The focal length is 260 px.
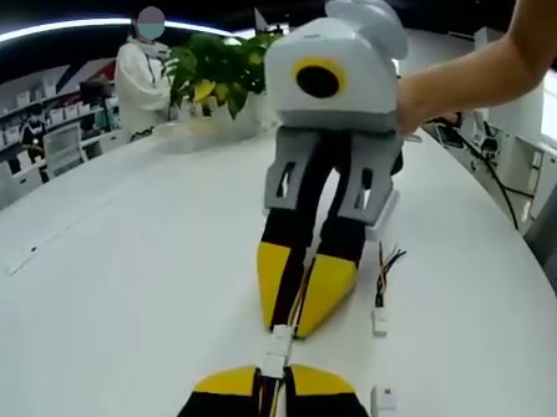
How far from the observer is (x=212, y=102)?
0.61 meters

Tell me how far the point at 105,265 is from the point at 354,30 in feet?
0.90

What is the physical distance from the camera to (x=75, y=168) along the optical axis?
0.77 m

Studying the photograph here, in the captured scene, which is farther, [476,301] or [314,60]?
[476,301]

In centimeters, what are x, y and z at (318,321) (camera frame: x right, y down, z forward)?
(2.2, 6.1, 13.2)

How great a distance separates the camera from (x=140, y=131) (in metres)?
1.29

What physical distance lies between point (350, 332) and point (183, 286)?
0.12 meters

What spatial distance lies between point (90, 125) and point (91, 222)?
482.0 cm

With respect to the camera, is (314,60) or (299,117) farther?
(299,117)

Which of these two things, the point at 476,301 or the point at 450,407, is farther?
the point at 476,301

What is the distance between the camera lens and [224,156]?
540 mm

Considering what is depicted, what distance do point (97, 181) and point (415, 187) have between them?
2.121 ft

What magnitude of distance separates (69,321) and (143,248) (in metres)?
0.11

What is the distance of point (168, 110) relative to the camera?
4.217ft

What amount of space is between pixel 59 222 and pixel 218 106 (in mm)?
448

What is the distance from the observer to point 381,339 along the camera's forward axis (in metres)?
0.13

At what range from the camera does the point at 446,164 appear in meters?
0.46

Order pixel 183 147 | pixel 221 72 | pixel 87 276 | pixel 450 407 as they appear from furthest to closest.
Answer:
pixel 183 147 > pixel 221 72 > pixel 87 276 > pixel 450 407

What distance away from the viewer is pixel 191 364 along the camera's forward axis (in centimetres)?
12.1

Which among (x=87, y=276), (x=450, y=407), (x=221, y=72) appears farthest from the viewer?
(x=221, y=72)

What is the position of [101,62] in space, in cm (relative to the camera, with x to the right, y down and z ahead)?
(-406.7, -361.7, 443.9)

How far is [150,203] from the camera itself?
339 millimetres

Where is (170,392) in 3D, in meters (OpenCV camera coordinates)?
(-0.057, 0.094, 0.104)
